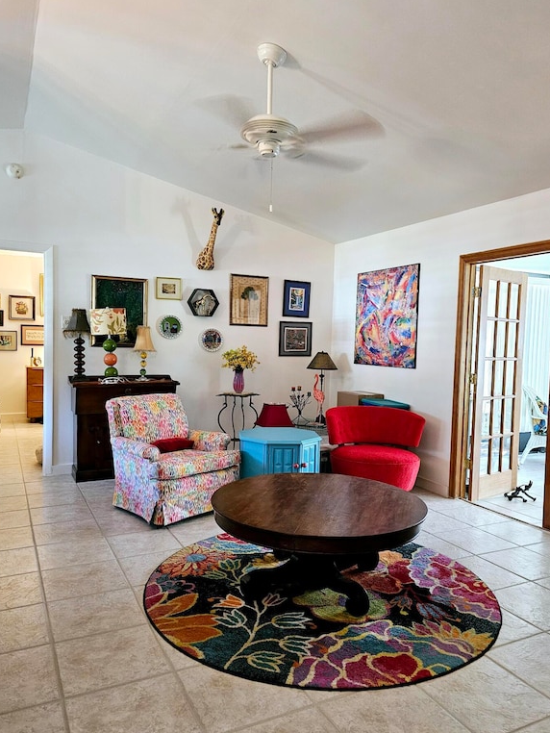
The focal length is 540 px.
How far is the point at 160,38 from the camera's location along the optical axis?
310cm

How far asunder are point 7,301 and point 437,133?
7.29 m

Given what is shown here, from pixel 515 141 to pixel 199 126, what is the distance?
2.25m

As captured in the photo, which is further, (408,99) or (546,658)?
(408,99)

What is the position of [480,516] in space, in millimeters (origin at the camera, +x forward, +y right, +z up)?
(4266, 1644, -1198)

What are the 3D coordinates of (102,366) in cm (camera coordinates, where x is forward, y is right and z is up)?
(538, -172, 0)

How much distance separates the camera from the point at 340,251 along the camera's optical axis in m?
6.40

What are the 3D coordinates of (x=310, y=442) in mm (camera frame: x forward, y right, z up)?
(4224, 278, -604)

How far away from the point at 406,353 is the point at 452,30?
3.14 m

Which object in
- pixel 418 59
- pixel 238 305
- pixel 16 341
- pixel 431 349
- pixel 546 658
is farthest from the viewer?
pixel 16 341

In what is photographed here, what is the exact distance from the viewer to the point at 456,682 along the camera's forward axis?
212 cm

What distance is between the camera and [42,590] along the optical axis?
9.31 ft

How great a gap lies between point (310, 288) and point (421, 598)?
4.19 meters

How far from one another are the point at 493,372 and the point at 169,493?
300 cm

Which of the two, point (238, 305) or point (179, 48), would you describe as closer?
point (179, 48)

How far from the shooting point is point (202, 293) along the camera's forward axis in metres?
5.76

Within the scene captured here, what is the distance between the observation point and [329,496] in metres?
2.96

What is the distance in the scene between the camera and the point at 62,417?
17.2ft

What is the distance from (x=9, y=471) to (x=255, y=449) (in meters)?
2.74

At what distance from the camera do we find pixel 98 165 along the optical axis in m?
5.27

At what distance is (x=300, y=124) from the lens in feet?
12.2

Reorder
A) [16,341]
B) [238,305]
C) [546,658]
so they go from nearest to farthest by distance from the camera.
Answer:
1. [546,658]
2. [238,305]
3. [16,341]

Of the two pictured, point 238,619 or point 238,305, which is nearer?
point 238,619
